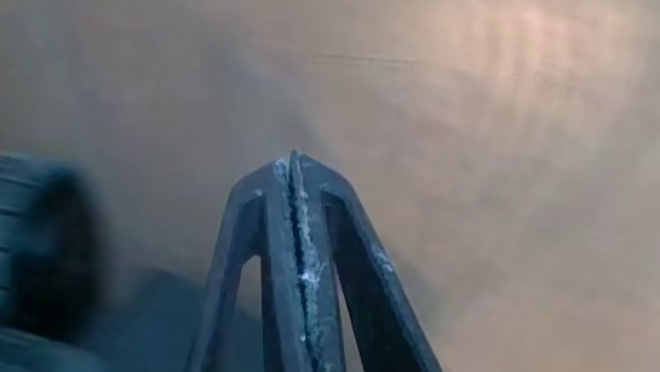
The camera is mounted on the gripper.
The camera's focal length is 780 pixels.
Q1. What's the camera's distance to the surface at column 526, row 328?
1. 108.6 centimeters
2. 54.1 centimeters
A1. 2. 54.1 centimeters

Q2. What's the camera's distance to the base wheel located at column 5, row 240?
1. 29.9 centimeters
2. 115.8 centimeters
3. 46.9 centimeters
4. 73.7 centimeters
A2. 3. 46.9 centimeters

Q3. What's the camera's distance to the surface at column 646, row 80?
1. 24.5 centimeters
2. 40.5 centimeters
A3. 2. 40.5 centimeters

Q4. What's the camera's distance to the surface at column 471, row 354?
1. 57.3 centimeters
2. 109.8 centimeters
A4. 1. 57.3 centimeters

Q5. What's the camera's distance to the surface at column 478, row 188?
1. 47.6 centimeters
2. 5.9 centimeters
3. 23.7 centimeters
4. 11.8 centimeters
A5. 1. 47.6 centimeters

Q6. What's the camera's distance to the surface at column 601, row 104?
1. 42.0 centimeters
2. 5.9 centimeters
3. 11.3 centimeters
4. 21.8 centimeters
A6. 1. 42.0 centimeters

